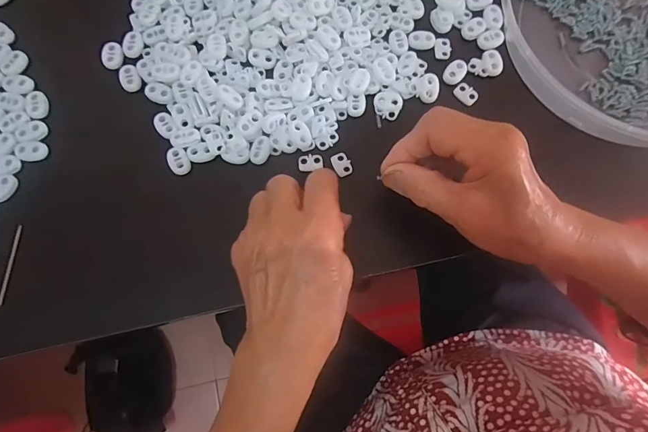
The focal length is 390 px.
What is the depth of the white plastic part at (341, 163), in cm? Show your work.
Endpoints: (337, 153), (347, 176)
Physical size ≈ 1.9 cm
Apparent size = √((347 − 337)² + (176 − 153)²) = 25 px
Distance = focal length × physical size / apparent size = 390 × 1.9 / 25 = 29.6 cm
